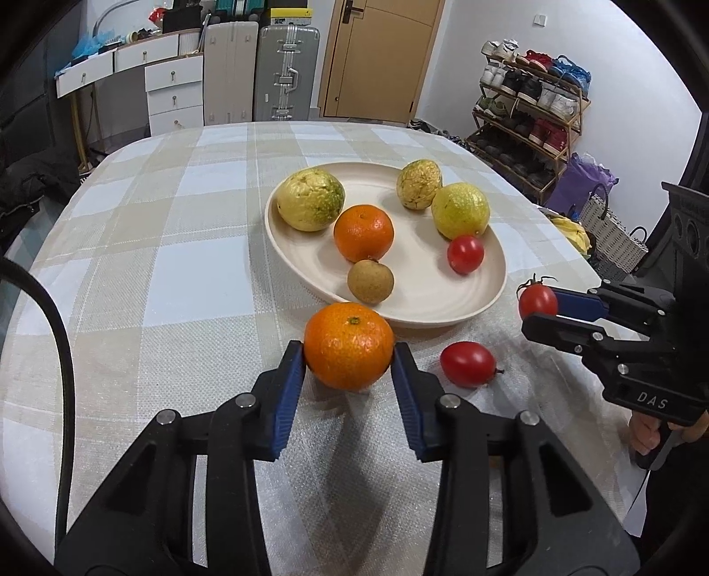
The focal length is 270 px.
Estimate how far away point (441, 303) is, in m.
0.184
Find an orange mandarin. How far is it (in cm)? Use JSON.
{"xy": [349, 346], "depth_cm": 10.5}
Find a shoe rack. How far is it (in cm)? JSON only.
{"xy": [534, 110], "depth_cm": 106.1}
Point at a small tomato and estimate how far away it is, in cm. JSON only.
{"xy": [465, 254], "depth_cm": 19.4}
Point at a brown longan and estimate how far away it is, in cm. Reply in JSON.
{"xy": [370, 282], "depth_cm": 15.6}
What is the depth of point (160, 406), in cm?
10.4
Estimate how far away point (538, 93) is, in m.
0.908
